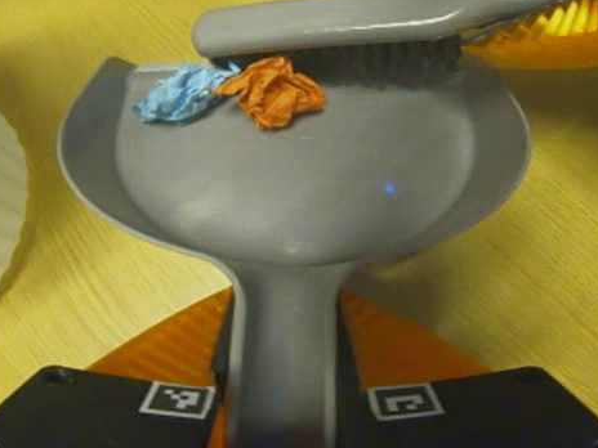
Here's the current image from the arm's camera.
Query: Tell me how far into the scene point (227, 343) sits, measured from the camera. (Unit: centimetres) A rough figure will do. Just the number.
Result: 10
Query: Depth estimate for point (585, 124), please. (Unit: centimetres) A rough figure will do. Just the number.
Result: 25
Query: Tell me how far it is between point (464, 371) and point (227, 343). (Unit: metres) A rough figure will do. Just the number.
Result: 0.06
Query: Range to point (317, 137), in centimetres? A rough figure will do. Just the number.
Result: 19
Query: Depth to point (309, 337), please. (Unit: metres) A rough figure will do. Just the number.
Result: 0.11
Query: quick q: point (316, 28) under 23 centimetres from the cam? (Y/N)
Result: Y
